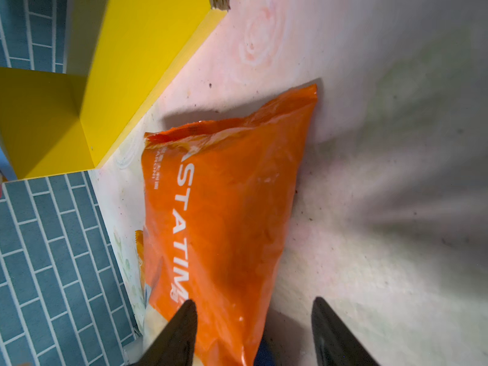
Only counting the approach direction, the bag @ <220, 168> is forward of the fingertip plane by 40 mm.
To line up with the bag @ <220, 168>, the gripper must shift left.
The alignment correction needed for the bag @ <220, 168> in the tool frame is 14 mm left and 48 mm up.
